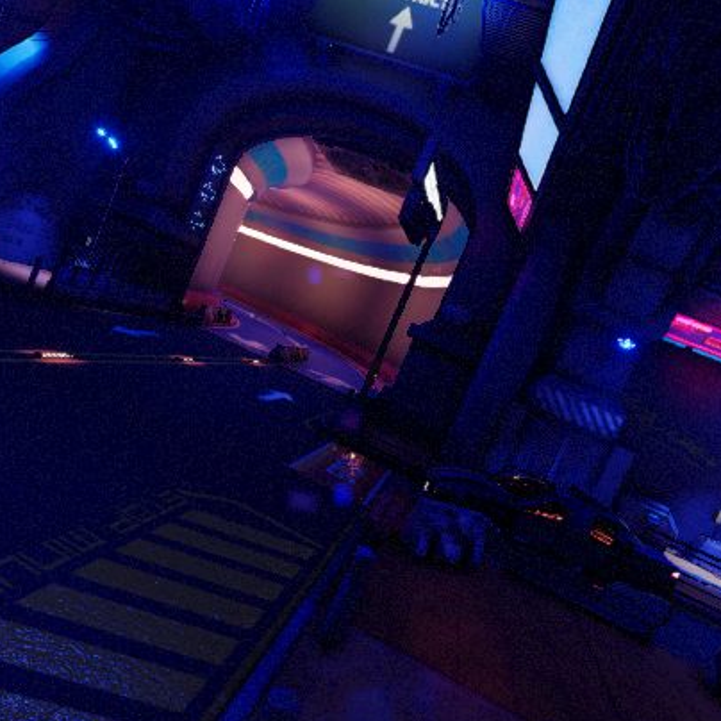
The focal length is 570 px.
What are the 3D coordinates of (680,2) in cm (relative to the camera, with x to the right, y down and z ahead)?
(588, -662, 1108)

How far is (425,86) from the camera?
22372 mm

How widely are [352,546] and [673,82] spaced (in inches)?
429

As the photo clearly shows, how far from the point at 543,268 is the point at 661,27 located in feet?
27.4

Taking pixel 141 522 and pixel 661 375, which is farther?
pixel 661 375

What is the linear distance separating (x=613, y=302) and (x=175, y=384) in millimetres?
13761

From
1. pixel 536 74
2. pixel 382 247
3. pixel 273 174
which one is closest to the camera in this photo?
pixel 536 74

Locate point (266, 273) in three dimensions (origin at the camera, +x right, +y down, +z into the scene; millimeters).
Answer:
(-11035, -9936, 65482)

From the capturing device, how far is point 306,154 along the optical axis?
3259 cm

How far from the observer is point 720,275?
20.6 meters

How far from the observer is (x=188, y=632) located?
213 inches

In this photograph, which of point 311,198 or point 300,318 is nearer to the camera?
point 311,198

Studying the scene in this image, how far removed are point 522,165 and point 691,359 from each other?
1048 centimetres

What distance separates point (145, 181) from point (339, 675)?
23.7m

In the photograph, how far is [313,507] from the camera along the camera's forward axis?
10258 mm

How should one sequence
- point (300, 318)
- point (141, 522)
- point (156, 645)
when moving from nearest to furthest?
point (156, 645) → point (141, 522) → point (300, 318)

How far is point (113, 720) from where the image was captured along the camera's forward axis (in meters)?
4.08

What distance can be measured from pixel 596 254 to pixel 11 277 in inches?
769

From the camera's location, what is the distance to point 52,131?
21577 mm

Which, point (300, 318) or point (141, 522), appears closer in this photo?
point (141, 522)

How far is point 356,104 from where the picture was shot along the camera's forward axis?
25.4 meters

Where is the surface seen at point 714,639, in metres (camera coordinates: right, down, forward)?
(7.81, 6.22, 13.10)

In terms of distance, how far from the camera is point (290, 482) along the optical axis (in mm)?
11051
